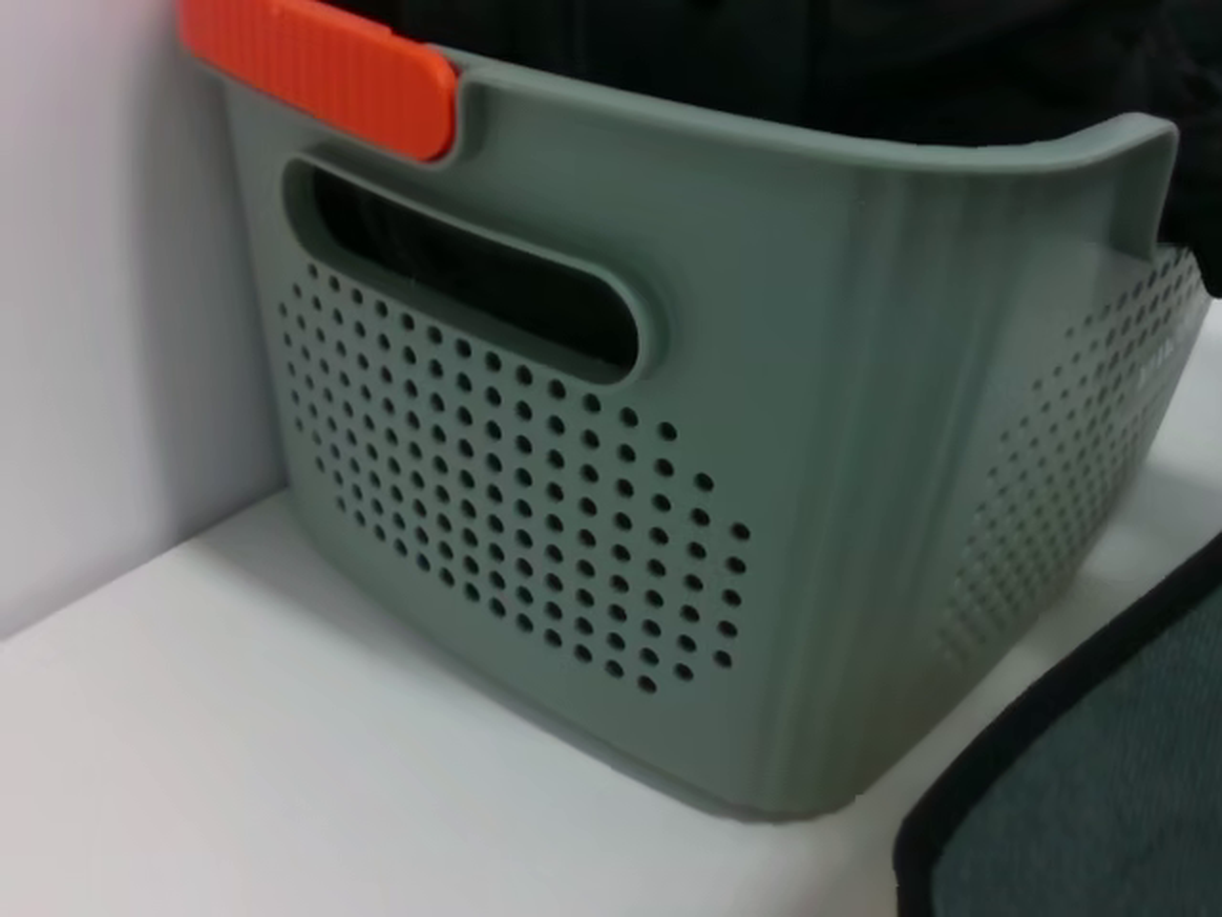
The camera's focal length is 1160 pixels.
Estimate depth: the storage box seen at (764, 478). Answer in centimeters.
Looks like 26.3cm.
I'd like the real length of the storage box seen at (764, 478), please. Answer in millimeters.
Maybe 294mm.
